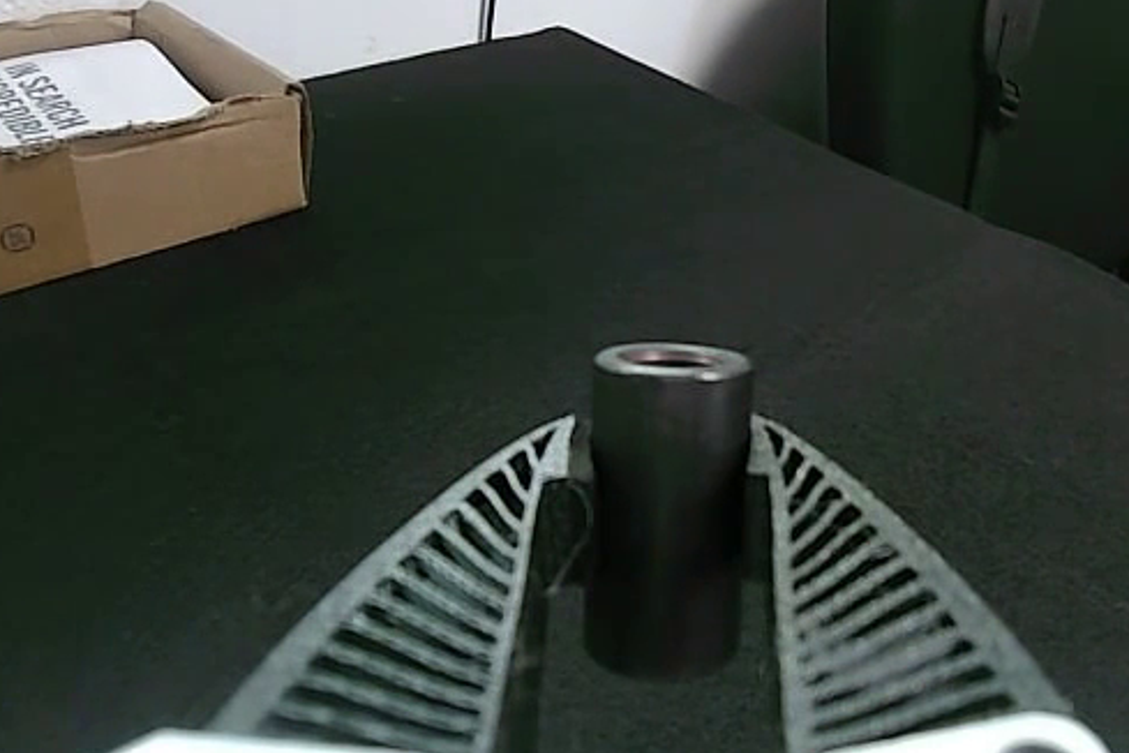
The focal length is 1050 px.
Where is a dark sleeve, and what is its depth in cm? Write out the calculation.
Position in the image: (666, 532)
Opposite edges: (596, 509), (742, 509)
Span in pixels = 742 − 596 = 146 px
Physical span ≈ 1.8 cm
Distance from the camera = focal length × physical span / span in pixels = 1050 × 1.8 / 146 = 12.9 cm
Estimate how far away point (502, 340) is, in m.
0.369
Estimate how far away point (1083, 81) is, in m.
0.961
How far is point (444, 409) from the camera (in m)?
0.334
